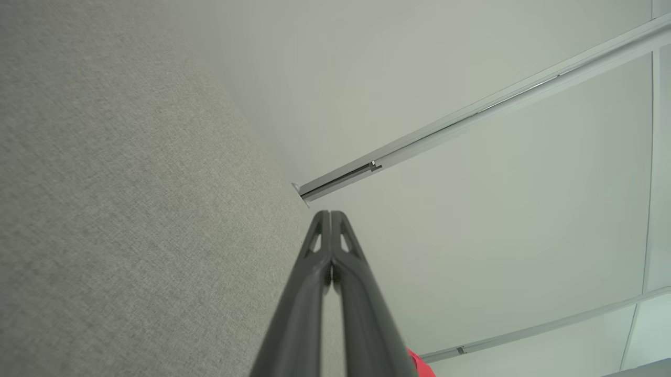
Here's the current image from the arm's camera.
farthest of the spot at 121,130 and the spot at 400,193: spot at 400,193
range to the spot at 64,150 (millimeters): 146
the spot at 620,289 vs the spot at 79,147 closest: spot at 79,147
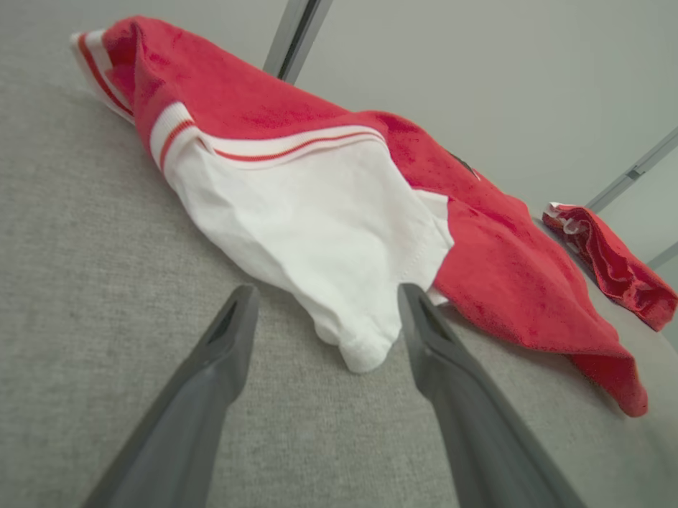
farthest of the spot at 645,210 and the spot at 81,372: spot at 645,210
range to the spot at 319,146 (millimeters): 185
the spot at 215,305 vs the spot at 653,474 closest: spot at 215,305
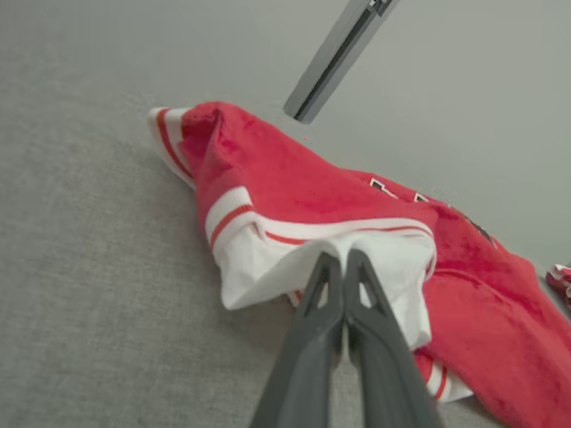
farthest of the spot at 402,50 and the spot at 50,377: spot at 402,50
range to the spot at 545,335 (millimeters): 220
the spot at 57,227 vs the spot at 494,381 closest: spot at 57,227
